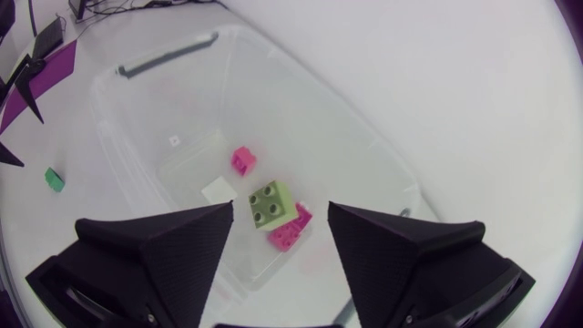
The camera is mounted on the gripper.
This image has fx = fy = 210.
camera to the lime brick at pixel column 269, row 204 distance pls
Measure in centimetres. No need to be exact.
25 cm

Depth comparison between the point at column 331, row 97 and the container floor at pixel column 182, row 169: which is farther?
the point at column 331, row 97

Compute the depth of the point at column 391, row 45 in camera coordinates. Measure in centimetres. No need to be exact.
34 cm

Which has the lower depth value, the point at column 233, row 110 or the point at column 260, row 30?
the point at column 233, row 110

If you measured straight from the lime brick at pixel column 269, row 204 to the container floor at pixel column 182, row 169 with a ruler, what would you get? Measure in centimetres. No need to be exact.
15 cm

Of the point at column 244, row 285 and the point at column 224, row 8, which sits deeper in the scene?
the point at column 224, row 8

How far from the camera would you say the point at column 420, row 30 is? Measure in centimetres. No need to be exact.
28 cm

